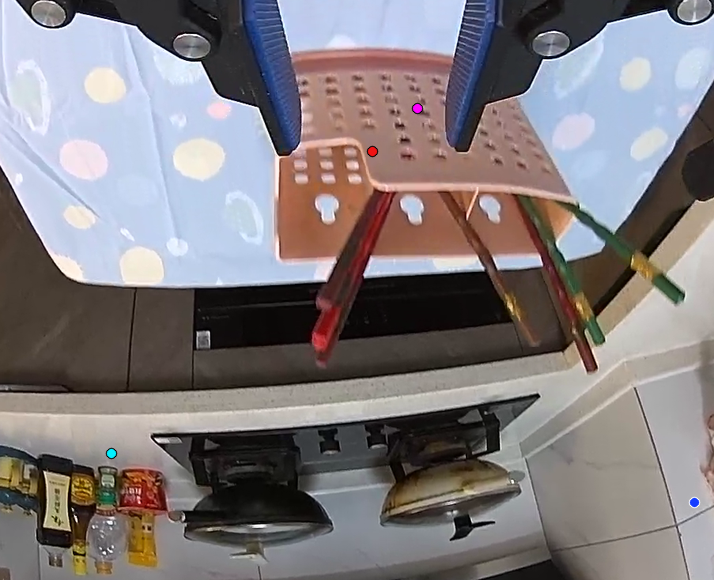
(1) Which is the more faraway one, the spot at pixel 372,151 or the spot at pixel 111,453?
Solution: The spot at pixel 111,453.
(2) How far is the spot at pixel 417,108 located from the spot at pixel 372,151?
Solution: Roughly 5.8 centimeters.
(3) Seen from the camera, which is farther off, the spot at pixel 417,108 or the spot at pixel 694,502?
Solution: The spot at pixel 694,502.
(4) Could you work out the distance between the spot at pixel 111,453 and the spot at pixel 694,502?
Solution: Roughly 120.1 centimeters.
